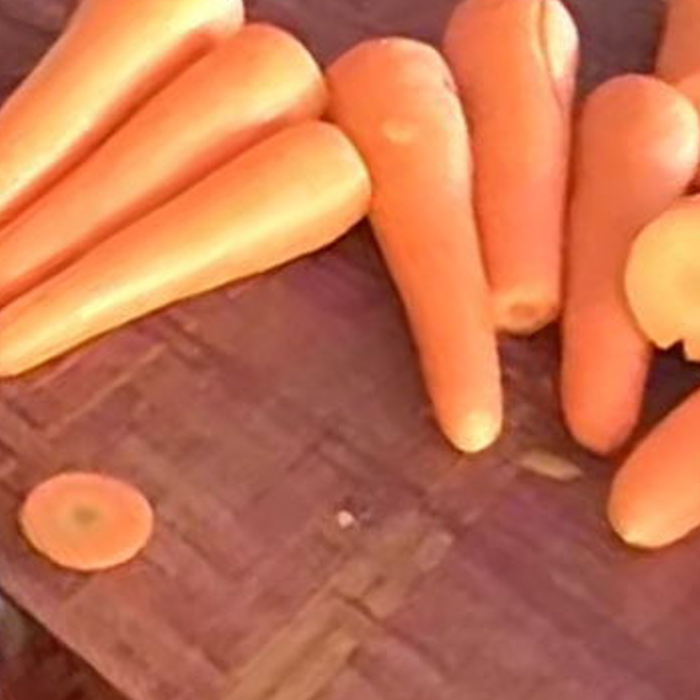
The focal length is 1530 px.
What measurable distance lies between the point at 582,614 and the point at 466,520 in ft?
0.17

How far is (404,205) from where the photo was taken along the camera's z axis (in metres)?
0.64

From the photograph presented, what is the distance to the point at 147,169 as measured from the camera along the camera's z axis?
61.8 centimetres

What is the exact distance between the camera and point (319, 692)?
503 millimetres

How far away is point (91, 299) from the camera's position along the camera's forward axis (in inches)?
23.10

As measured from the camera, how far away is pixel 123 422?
1.867 feet

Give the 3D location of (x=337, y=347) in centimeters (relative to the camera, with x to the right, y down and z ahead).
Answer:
(-0.5, -0.1, 61.4)

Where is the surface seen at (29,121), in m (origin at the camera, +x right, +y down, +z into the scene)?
(-0.133, -0.095, 0.622)

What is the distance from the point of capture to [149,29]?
66.4 cm

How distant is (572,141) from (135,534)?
10.65 inches

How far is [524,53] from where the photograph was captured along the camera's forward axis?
2.252 ft

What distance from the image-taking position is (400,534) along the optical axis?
0.56 meters

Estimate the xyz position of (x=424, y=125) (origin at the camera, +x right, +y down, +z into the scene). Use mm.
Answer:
(31, -95, 649)

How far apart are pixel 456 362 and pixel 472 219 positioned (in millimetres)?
72

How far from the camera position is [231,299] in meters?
0.62

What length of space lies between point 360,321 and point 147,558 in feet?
0.48
